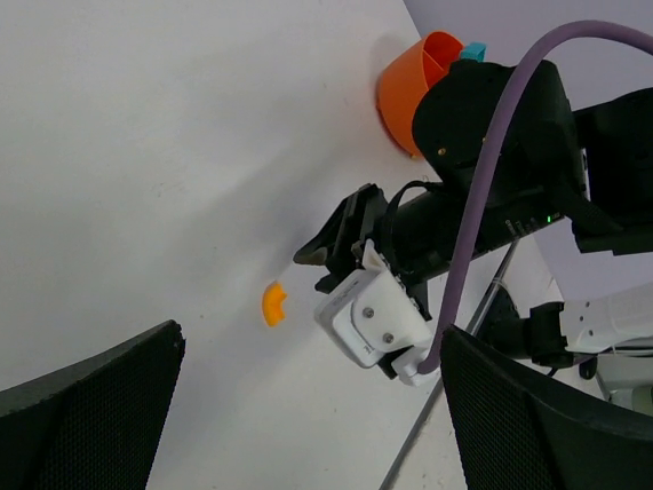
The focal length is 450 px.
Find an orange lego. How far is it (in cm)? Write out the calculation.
Position in the image: (273, 303)
Edges: (275, 282), (275, 326)
Span in pixels = 326 - 282 = 44 px
Actual span ~ 4.4 cm
Depth = focal length * actual span / span in pixels = 450 * 4.4 / 44 = 45.0 cm
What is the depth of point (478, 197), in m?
0.204
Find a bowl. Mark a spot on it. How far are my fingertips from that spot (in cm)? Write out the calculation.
Where the fingertips would meet: at (308, 331), depth ~ 14.9 cm
Bowl: at (406, 97), depth ~ 56.7 cm
Forward = object depth - fingertip depth = 56.7 - 14.9 = 41.8 cm
Right of the fingertips ~ 10.8 cm
Down from the fingertips ~ -24.6 cm
Straight-line distance = sqrt(forward**2 + right**2 + down**2) = sqrt(41.8**2 + 10.8**2 + (-24.6)**2) = 49.7 cm
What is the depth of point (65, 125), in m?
0.338
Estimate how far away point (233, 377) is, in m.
0.399
